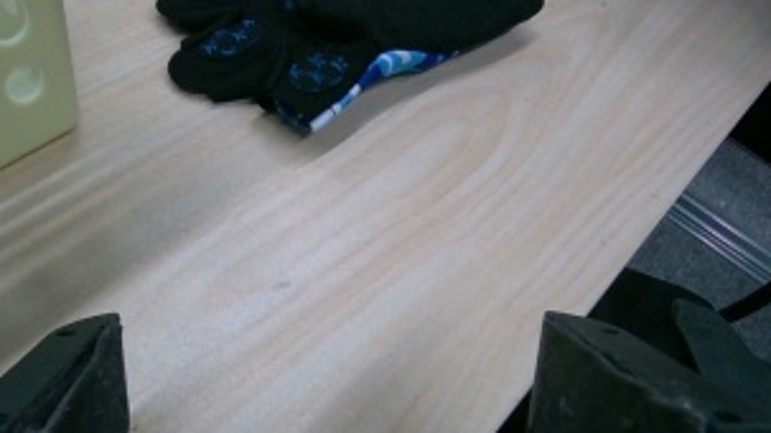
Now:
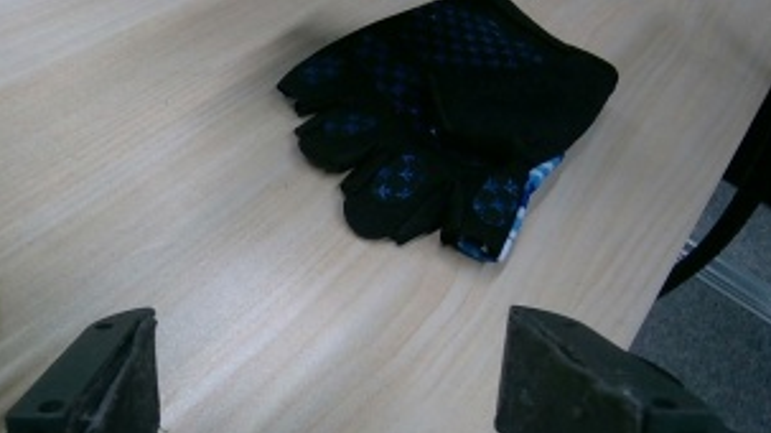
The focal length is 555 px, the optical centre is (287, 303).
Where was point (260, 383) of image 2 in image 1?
[314, 210]
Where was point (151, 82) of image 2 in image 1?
out of view
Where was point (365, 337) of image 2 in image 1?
[411, 183]
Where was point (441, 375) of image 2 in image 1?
[481, 220]
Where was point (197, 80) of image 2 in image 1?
out of view
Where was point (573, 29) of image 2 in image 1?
out of view
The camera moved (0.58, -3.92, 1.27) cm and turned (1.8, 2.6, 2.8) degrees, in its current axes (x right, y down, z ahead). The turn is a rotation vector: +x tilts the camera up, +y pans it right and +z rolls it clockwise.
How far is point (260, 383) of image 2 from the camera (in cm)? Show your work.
In image 1: (314, 210)
Lens distortion: small
Without the rotation = (314, 210) rotated by (-1.8, -2.6, -2.8) degrees = (285, 227)
Disparity in y = 227 - 383 = -156 px
Pixels from centre = 227 - 303 = -76 px
Depth = (focal length * move down - pixels from centre * move ahead) / disparity = (555 * (-3.92) - (-76) * 1.27) / (-156) = (-2175.6 - (-96.52)) / (-156) = -2079.08 / (-156) = 13.3 cm
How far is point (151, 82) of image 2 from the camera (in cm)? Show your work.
In image 1: out of view, so can't triangulate
Depth by eye ~ 18.0 cm
